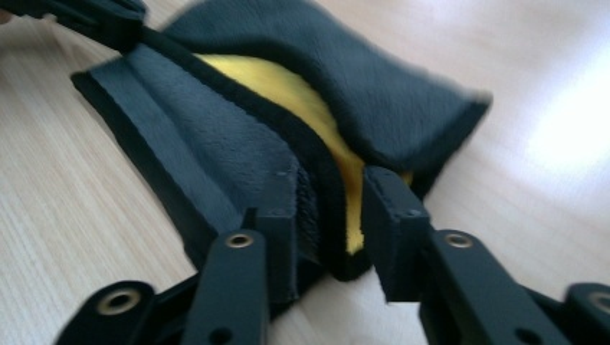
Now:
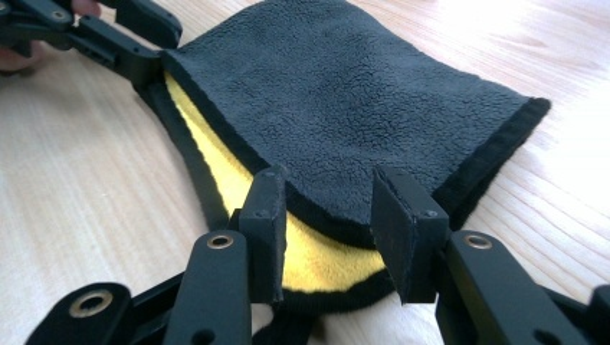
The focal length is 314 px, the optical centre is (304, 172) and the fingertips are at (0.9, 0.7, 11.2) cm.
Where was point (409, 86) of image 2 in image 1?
[356, 82]
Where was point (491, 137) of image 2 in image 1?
[436, 132]
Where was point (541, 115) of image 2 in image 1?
[484, 111]
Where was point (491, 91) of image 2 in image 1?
[436, 86]
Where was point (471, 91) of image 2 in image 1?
[417, 84]
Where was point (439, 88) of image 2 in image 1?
[386, 82]
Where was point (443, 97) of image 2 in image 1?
[390, 91]
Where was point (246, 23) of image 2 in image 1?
[194, 17]
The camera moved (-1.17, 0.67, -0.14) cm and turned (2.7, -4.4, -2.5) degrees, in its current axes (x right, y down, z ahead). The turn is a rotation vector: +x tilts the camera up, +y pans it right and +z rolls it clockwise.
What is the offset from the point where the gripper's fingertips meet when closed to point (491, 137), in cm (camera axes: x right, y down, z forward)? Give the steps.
Same point in image 1: (436, 132)
Lens distortion: small
Corrected for the turn = (436, 132) rotated by (-2.7, 4.4, 2.5) degrees = (466, 152)
Disparity in x = 466 − 491 = -25 px
Pixels from centre = 466 − 304 = 162 px
Depth = (focal length × move right − pixels from centre × move ahead) ÷ disparity = (314 × (-1.17) − 162 × (-0.14)) ÷ (-25) = (-367.38 − (-22.68)) ÷ (-25) = -344.7 ÷ (-25) = 13.8 cm
Right of the camera = (x − centre x) × depth ÷ focal length = (491 − 304) × 13.8 ÷ 314 = 8.2 cm
Down from the camera = (y − centre y) × depth ÷ focal length = (137 − 172) × 13.8 ÷ 314 = -1.5 cm
From the fingertips = (right, down, depth) − fingertips = (8.2, -1.5, 13.8) − (0.9, 0.7, 11.2) = (7.3, -2.2, 2.6) cm
Between the fingers? no
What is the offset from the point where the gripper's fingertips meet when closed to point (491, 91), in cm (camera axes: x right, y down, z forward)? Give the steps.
Same point in image 1: (436, 86)
Lens distortion: small
Corrected for the turn = (436, 86) rotated by (-2.7, 4.4, 2.5) degrees = (467, 105)
Disparity in x = 467 − 491 = -24 px
Pixels from centre = 467 − 304 = 163 px
Depth = (focal length × move right − pixels from centre × move ahead) ÷ disparity = (314 × (-1.17) − 163 × (-0.14)) ÷ (-24) = (-367.38 − (-22.82)) ÷ (-24) = -344.56 ÷ (-24) = 14.4 cm
Right of the camera = (x − centre x) × depth ÷ focal length = (491 − 304) × 14.4 ÷ 314 = 8.6 cm
Down from the camera = (y − centre y) × depth ÷ focal length = (91 − 172) × 14.4 ÷ 314 = -3.7 cm
From the fingertips = (right, down, depth) − fingertips = (8.6, -3.7, 14.4) − (0.9, 0.7, 11.2) = (7.7, -4.4, 3.2) cm
Between the fingers? no
